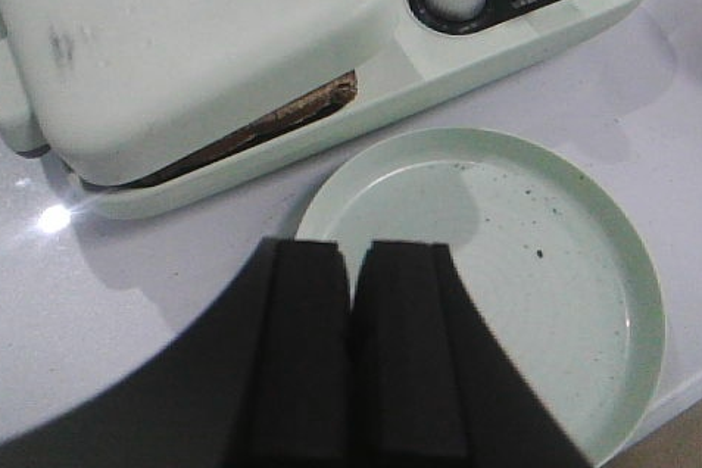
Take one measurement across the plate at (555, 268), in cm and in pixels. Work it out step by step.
True span ~ 17.8 cm
Edges: (367, 149), (658, 371)
Span in pixels = sqrt((658 - 367)**2 + (371 - 149)**2) = 366 px
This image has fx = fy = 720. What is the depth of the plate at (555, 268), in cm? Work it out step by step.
Depth = focal length * true span / span in pixels = 720 * 17.8 / 366 = 35.0 cm
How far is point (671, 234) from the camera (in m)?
0.401
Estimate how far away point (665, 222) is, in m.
0.405
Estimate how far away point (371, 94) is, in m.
0.366
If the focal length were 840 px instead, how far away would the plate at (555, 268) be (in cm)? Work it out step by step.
Depth = focal length * true span / span in pixels = 840 * 17.8 / 366 = 40.9 cm
